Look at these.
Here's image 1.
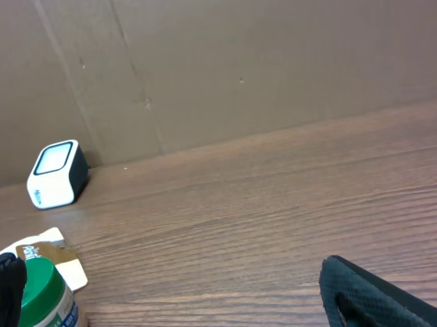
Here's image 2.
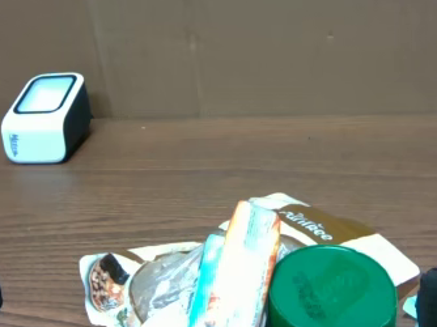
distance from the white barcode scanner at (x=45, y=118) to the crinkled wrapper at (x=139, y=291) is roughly 32.5cm
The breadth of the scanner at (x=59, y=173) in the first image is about 12.3cm.
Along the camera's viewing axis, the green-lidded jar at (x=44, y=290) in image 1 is 25.4cm out.
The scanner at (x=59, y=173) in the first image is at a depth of 55.1cm.
